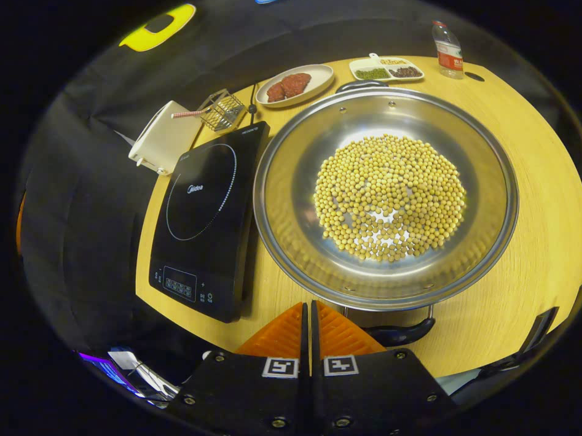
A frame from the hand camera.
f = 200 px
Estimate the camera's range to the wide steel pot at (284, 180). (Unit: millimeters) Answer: about 228 millimeters
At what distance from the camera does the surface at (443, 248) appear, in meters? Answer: about 0.145 meters
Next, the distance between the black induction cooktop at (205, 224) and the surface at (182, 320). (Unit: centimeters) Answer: about 22.8 centimeters
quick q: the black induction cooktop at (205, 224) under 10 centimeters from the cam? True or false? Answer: false
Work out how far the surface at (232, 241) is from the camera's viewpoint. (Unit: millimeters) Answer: about 225 millimeters
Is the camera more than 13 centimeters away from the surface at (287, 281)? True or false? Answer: true
